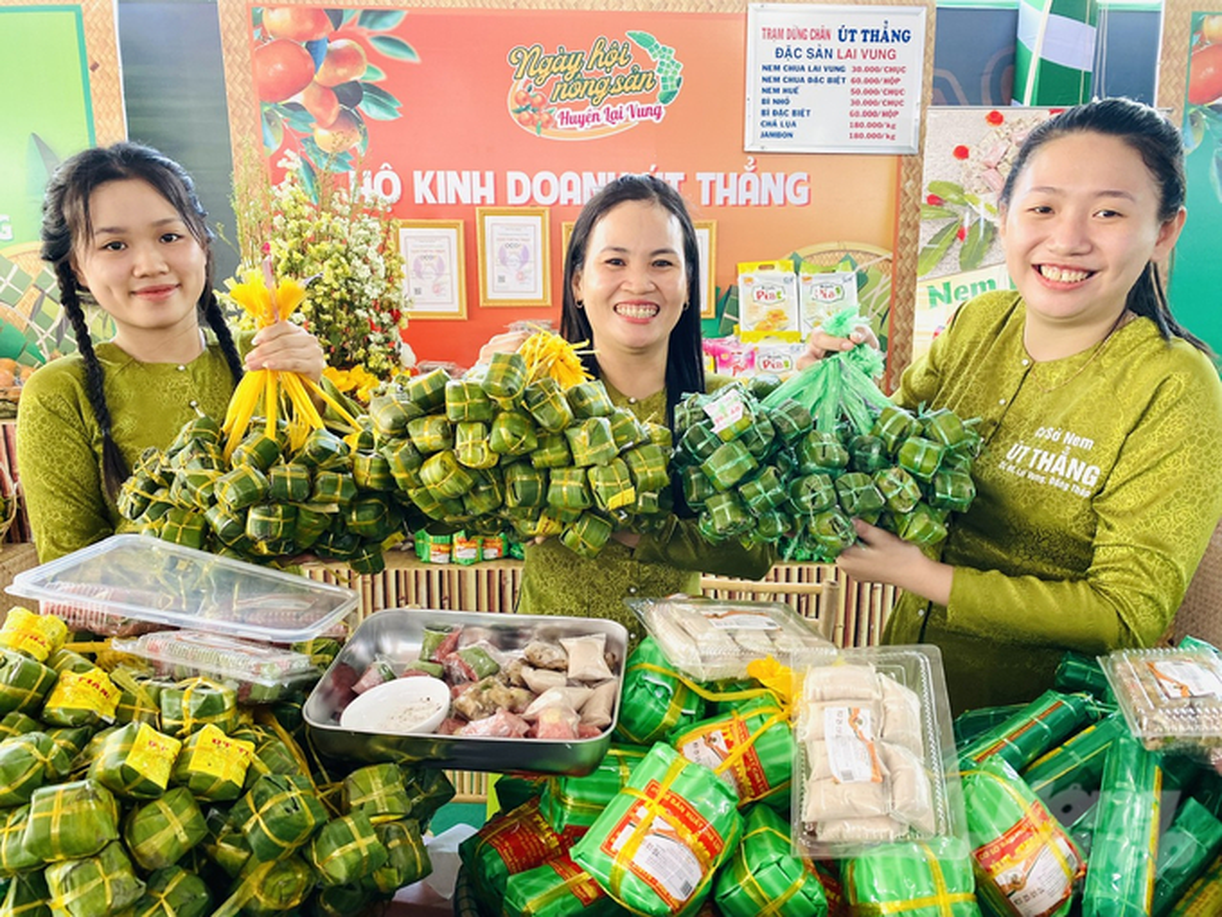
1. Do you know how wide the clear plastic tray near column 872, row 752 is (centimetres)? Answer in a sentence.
Edge to edge, the clear plastic tray near column 872, row 752 spans 15 cm.
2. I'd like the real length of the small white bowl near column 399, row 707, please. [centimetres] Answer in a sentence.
Judging from the image, the small white bowl near column 399, row 707 is about 11 cm long.
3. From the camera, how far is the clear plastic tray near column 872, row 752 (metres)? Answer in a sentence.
The clear plastic tray near column 872, row 752 appears at a camera distance of 0.98 m.
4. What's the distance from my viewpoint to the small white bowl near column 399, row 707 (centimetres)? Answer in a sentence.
From the lens, the small white bowl near column 399, row 707 is about 102 cm away.
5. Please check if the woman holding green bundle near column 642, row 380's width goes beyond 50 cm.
No
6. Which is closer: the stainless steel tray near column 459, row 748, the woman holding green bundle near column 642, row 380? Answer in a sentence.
Weighing the stainless steel tray near column 459, row 748 against the woman holding green bundle near column 642, row 380 for camera distance, the nearer is the stainless steel tray.
